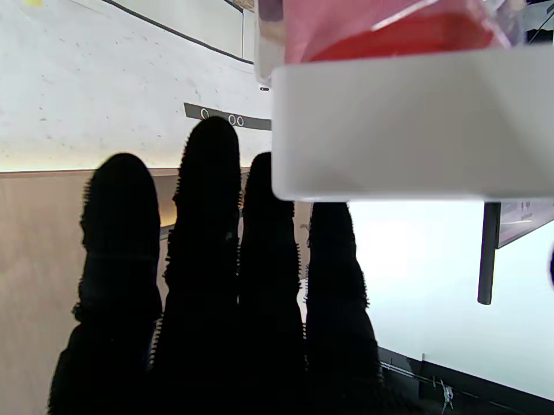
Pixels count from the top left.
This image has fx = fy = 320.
camera to the spot at [404, 360] distance pls
Give it in m. Answer in a sentence.
The scene depth at the spot at [404, 360] is 2.73 metres.

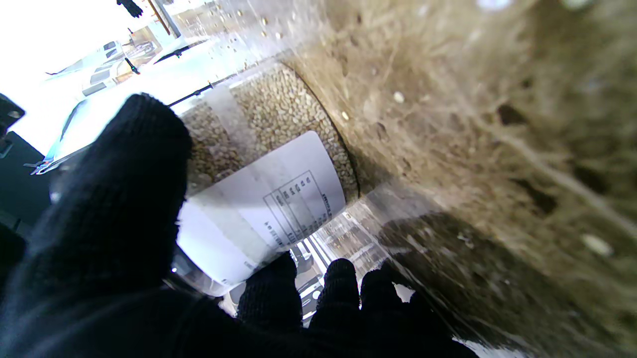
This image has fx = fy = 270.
camera to the jar @ [268, 149] distance pls
Give it in m. Answer in a sentence.
The scene depth at the jar @ [268, 149] is 0.10 metres.

